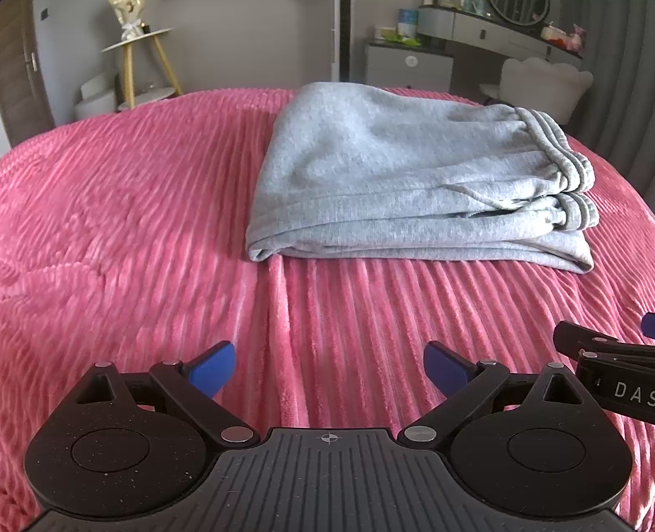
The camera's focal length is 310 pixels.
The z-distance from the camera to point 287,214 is 8.6 in.
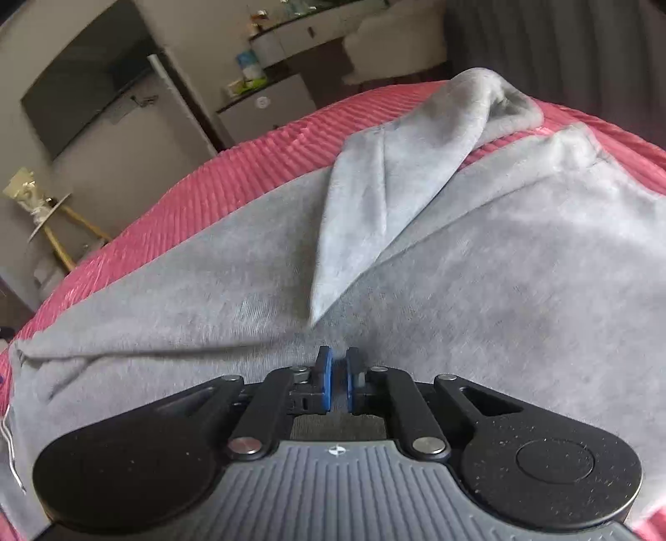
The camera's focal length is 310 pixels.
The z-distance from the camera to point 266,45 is 41.4 in.
